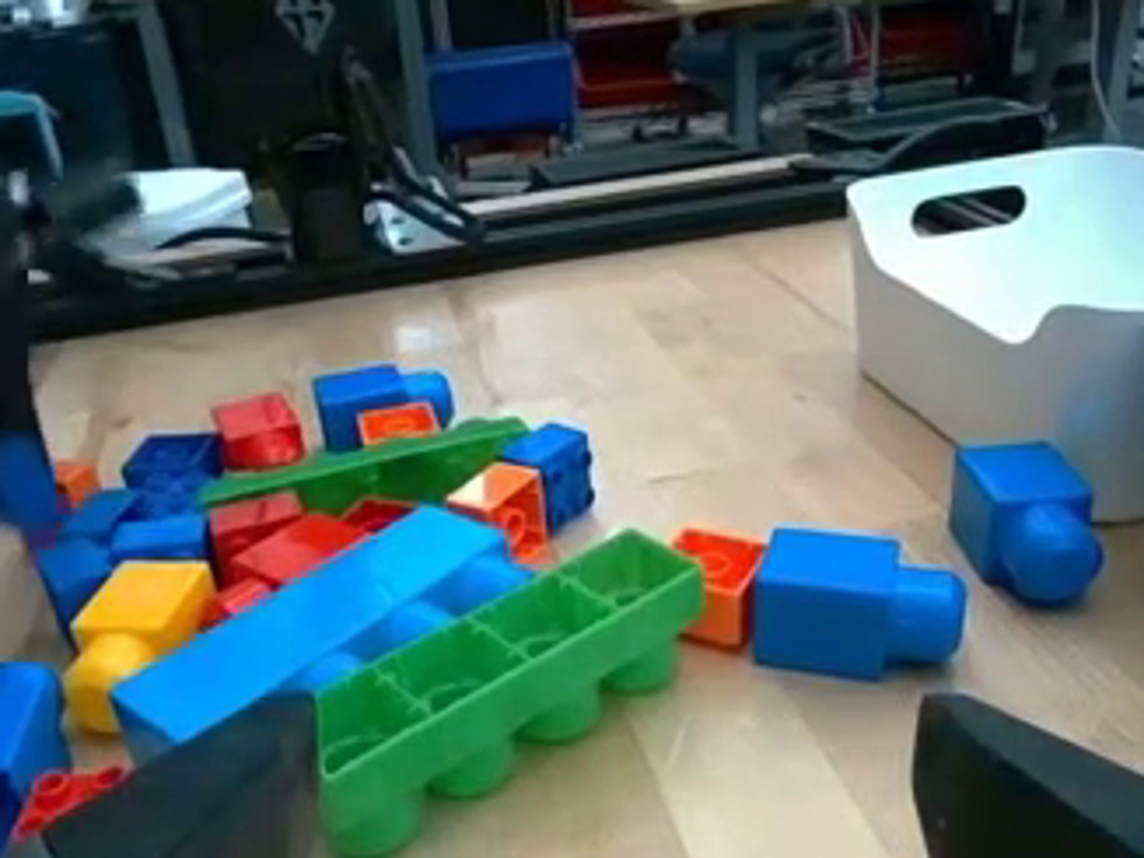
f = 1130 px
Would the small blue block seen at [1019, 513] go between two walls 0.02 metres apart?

No.

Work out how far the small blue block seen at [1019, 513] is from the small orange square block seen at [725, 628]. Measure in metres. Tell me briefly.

Close to 0.100 metres.

